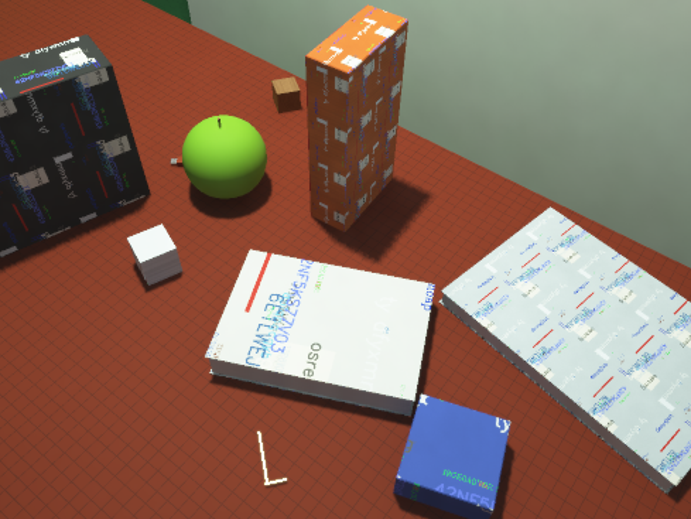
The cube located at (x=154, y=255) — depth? About 58.4 cm
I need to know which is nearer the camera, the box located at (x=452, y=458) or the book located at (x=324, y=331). The box
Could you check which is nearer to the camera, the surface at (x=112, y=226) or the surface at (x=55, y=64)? The surface at (x=55, y=64)
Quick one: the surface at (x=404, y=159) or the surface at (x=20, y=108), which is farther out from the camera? The surface at (x=404, y=159)
